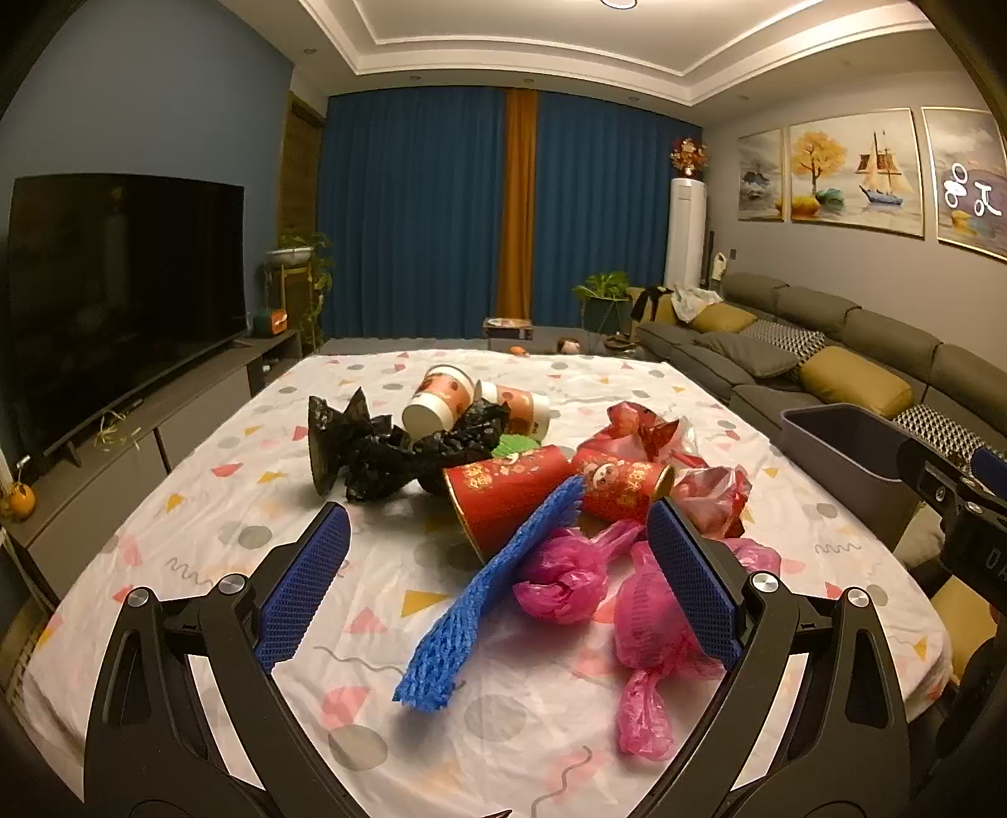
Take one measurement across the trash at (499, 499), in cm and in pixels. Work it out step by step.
Physical size: about 9.0 cm
Edge pixels: (459, 518), (573, 467)
Size in the image = sqrt((573 - 459)^2 + (518 - 467)^2) = 125 px
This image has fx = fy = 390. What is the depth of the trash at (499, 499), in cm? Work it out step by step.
Depth = focal length * physical size / size in the image = 390 * 9.0 / 125 = 28.1 cm
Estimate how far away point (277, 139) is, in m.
1.963
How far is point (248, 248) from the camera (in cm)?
193.2
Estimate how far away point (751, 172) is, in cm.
230.5
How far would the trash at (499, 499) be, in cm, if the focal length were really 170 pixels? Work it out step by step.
Depth = focal length * physical size / size in the image = 170 * 9.0 / 125 = 12.2 cm
